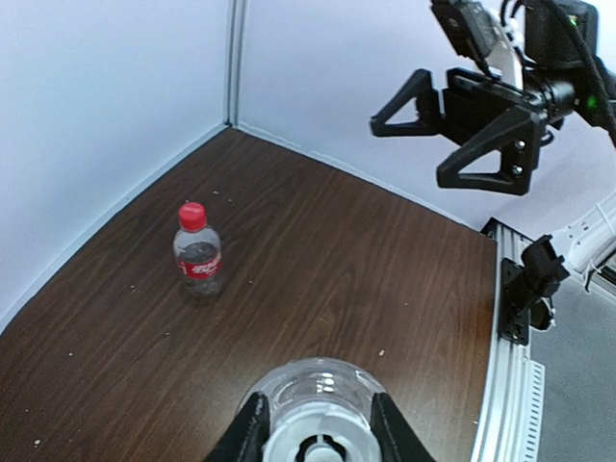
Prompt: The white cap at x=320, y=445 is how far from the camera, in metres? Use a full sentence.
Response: The white cap at x=320, y=445 is at a depth of 0.075 m.

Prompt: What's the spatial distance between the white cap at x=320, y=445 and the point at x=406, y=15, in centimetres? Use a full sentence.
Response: A string stretched from the white cap at x=320, y=445 to the point at x=406, y=15 would measure 64.8 cm.

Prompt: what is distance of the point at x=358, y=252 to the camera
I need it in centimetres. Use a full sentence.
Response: The range from the camera to the point at x=358, y=252 is 56.2 cm.

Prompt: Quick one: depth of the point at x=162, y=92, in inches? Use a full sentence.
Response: The point at x=162, y=92 sits 21.1 in from the camera.

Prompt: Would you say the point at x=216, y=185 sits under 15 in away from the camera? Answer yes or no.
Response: No

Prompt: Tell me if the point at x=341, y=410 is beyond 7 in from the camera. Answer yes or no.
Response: No

